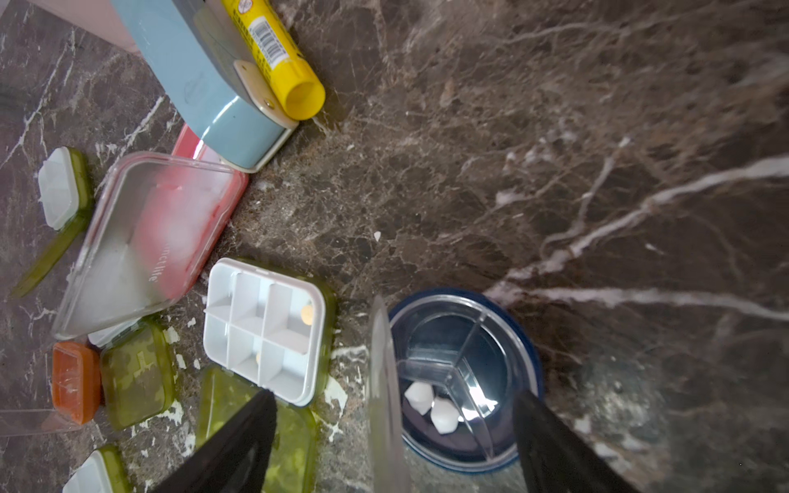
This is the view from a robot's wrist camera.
Looking down the gripper's axis, the fingertips are behind the round dark-blue pillbox at pixel (465, 380) by 0.023 m.
Depth-wise, along the approach, the orange pillbox at pixel (74, 380) lies in front of the fingers by 0.127 m.
In the left-right direction, the orange pillbox at pixel (74, 380) is displaced from the claw by 0.320 m to the left.
Measured sideways from the fingers, the position of the round dark-blue pillbox at pixel (465, 380) is 0.032 m to the right.
